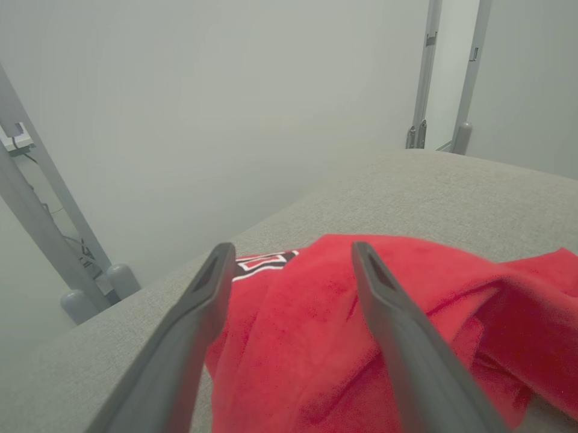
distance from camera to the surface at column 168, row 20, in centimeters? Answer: 43.3 cm
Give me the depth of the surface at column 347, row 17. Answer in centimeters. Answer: 65.1 cm
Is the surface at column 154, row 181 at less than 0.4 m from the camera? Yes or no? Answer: no
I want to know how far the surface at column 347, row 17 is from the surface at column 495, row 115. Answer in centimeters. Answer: 52.8 cm
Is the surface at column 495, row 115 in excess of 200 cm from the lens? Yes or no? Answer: no
